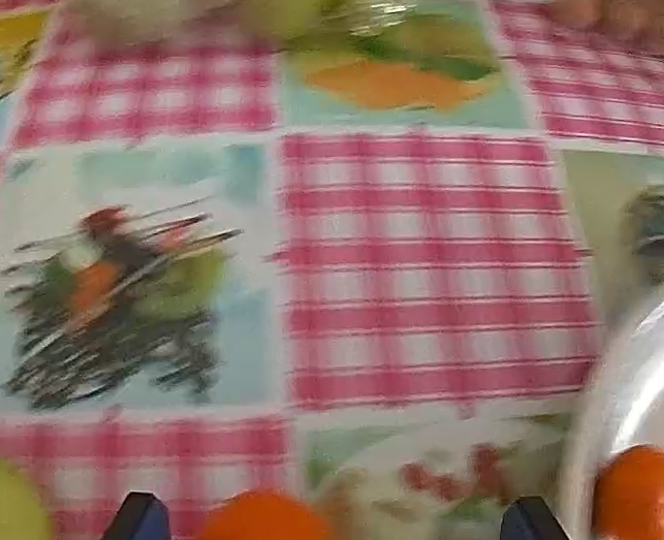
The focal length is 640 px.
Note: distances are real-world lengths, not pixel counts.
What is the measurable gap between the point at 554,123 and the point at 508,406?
0.482ft

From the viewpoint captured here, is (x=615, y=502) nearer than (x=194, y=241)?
Yes

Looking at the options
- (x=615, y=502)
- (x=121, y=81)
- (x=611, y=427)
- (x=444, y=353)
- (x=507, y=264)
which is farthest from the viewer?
(x=121, y=81)

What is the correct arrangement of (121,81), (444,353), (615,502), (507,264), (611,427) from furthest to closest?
(121,81) > (507,264) > (444,353) > (611,427) > (615,502)

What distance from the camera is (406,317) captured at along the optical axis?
0.233 meters

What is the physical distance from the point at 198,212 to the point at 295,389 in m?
0.084

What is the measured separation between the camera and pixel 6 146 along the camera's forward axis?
262 mm

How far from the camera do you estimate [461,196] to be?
26.3 centimetres

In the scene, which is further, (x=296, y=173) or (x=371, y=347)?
(x=296, y=173)

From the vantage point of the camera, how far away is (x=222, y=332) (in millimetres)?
225

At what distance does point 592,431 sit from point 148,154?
0.205 meters

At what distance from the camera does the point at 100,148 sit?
26.3 cm

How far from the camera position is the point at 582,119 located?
0.961 feet

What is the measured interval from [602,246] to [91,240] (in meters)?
0.213

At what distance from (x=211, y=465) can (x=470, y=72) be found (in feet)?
0.728

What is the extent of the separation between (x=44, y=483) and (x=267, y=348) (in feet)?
0.303

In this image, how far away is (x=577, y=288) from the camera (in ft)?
0.806

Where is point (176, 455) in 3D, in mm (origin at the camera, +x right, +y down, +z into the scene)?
(-52, 61, 200)

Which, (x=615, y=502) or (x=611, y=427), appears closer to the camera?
(x=615, y=502)

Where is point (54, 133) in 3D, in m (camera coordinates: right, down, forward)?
(-0.126, -0.065, 0.267)

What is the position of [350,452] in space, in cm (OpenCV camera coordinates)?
(0.6, 6.1, 20.5)

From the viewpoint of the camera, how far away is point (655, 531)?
0.171 meters

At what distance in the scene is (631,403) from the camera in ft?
0.697
